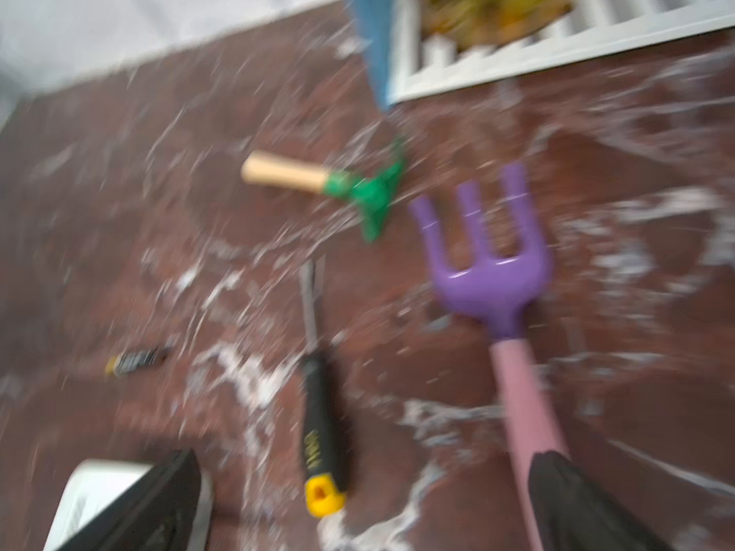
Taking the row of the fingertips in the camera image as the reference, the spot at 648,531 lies below it.
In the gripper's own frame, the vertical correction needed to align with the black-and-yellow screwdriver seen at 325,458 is 0.09 m down.
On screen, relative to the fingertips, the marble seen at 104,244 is higher.
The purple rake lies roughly 0.16 m from the fingertips.
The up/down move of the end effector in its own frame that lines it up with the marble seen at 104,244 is 0.07 m down.
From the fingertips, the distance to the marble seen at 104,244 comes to 0.42 m.
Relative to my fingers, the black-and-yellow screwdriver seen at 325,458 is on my left.
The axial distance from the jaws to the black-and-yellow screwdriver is 0.07 m.
